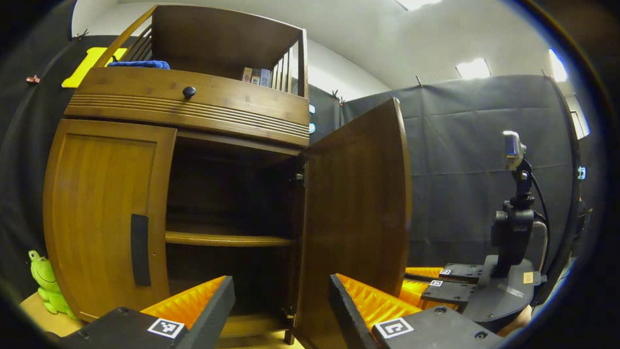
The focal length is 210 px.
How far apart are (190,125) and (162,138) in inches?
2.50

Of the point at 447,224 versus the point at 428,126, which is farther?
the point at 428,126

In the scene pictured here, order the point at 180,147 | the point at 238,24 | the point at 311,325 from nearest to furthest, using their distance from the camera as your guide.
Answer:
1. the point at 311,325
2. the point at 180,147
3. the point at 238,24

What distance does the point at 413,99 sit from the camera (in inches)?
44.78

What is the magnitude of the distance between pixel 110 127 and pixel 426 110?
4.598 ft

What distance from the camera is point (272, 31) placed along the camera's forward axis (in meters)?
0.626

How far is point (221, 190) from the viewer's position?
69.2 centimetres

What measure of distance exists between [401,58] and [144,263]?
2641 mm

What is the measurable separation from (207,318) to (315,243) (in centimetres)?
32.8

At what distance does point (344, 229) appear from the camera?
32.0 centimetres

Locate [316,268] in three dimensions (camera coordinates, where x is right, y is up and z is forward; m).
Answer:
(0.018, -0.206, 0.370)

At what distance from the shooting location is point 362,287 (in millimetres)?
119

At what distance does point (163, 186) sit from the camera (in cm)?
30.9

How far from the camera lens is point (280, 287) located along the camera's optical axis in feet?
1.605

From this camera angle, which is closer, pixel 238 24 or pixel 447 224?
pixel 238 24

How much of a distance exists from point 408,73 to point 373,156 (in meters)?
2.511

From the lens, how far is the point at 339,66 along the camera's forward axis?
1.881m

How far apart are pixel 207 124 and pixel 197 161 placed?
349mm

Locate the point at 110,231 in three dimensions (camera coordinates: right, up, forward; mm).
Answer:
(-349, -117, 230)

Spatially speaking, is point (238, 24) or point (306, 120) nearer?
point (306, 120)

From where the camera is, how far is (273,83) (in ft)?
2.566

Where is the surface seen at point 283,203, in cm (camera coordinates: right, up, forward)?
(-6.9, -8.7, 53.7)

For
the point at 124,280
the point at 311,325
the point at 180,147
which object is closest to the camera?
the point at 124,280
